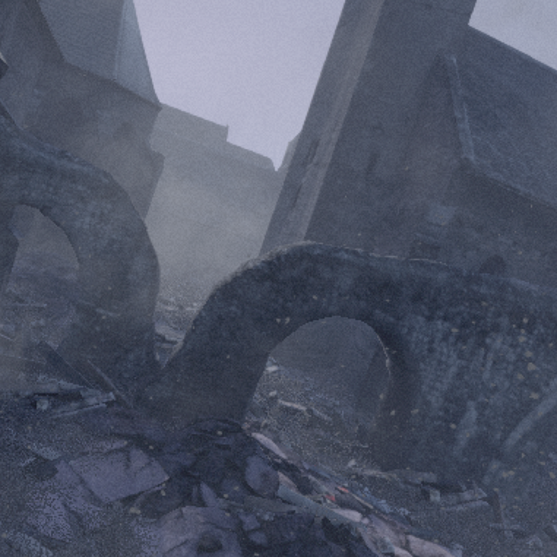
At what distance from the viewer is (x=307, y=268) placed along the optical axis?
8.42 meters

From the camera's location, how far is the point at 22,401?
6.74 m

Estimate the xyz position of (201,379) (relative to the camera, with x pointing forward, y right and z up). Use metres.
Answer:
(8.30, -1.42, -1.74)

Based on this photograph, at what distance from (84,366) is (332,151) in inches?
389

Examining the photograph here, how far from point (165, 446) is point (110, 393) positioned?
1530 millimetres

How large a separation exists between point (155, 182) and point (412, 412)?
14.6 m

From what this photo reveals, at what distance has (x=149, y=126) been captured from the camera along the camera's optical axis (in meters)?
19.4

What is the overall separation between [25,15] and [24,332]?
26.9 ft

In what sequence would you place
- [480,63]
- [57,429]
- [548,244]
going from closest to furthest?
[57,429] → [548,244] → [480,63]

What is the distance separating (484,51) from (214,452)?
16.7 metres

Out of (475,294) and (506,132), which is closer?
(475,294)

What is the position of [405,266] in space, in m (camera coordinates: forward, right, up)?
(9.00, 2.25, 0.26)

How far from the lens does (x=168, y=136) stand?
3748cm

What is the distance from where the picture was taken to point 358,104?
1465 centimetres

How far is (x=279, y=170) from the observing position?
1662 inches

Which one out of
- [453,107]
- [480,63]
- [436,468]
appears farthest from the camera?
[480,63]

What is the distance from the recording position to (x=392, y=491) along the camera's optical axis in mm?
9076

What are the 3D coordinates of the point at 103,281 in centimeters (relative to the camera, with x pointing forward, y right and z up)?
(847, -334, -4)

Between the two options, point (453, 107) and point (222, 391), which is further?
point (453, 107)

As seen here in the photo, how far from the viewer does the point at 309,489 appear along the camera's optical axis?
8.30 metres

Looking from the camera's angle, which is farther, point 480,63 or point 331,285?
point 480,63

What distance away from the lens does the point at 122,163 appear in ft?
62.7

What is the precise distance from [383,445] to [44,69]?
1680 centimetres
